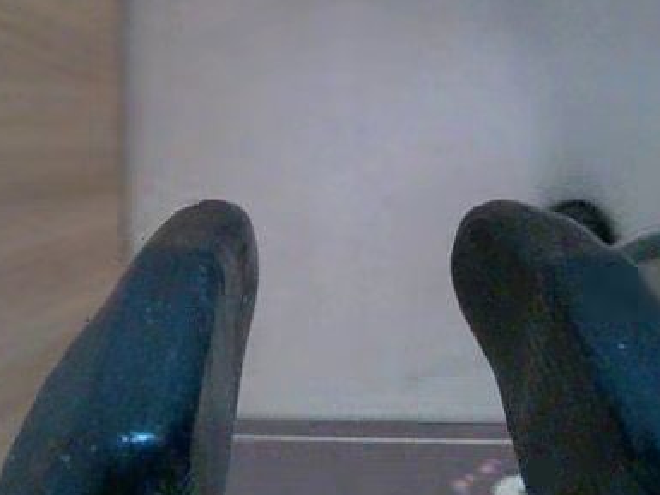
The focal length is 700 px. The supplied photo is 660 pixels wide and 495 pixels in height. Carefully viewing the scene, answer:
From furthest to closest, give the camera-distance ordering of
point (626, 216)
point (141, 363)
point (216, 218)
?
point (626, 216) > point (216, 218) > point (141, 363)

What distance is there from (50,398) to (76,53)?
52.3 centimetres

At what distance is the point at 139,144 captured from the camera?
0.645 metres

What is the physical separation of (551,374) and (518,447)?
17mm

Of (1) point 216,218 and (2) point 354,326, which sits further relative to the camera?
(2) point 354,326

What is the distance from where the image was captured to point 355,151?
24.76 inches

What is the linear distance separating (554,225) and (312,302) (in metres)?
0.575

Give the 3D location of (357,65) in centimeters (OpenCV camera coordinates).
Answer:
(2.4, -16.4, 61.6)

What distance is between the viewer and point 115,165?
612 millimetres

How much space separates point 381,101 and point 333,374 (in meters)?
0.256

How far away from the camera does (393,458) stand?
2.153 ft

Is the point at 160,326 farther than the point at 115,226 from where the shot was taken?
No

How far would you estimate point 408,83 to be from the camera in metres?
0.614

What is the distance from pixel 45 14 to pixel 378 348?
39.9 cm

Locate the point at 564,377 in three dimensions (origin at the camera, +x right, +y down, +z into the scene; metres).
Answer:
(0.022, 0.012, 0.068)

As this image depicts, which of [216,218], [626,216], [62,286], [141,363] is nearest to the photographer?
[141,363]

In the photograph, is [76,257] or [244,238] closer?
[244,238]

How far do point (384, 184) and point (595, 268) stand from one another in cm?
56.2

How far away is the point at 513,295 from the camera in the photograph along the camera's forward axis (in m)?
0.082

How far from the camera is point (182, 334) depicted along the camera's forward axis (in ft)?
0.205

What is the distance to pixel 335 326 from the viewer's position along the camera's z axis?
2.152 ft

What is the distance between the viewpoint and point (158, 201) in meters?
0.652

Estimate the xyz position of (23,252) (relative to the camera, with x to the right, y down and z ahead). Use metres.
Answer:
(-0.204, 0.003, 0.457)
